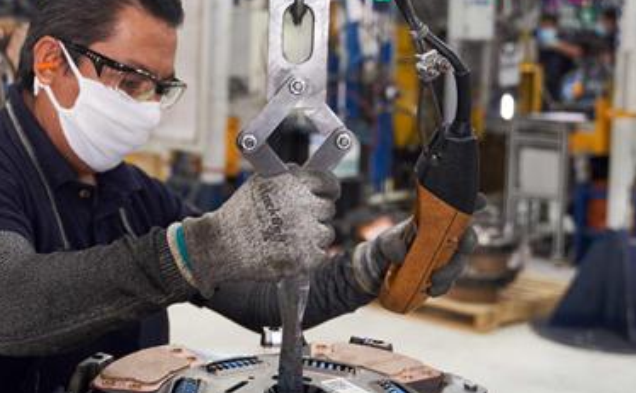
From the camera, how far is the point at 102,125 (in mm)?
1924

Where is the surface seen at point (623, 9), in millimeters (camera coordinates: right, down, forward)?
(1861, -1146, 7856)

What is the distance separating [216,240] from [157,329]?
0.72 metres

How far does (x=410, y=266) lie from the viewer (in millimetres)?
1760

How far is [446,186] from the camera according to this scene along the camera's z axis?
1.66 m

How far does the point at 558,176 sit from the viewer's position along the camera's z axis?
8.45 metres

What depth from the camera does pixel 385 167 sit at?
9.51 meters

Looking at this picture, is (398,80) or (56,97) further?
(398,80)

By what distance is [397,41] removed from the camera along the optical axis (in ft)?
32.4

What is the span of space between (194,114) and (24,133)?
231 inches

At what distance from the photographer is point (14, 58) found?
363 centimetres

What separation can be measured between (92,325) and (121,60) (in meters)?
0.53

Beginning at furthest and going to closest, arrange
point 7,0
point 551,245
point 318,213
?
1. point 7,0
2. point 551,245
3. point 318,213

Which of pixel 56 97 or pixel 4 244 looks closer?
pixel 4 244

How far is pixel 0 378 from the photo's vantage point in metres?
1.85

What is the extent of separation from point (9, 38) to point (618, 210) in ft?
14.7

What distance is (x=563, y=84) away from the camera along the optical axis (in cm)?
1132

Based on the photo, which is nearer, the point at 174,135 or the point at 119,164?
the point at 119,164

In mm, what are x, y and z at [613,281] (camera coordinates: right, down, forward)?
(1591, 463, 6906)

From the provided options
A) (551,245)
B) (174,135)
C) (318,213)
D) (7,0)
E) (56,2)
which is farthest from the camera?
(7,0)

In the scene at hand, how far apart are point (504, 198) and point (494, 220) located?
147cm

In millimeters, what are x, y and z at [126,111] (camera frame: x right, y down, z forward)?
(-301, -135, 1935)

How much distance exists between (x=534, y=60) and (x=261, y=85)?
8.35ft
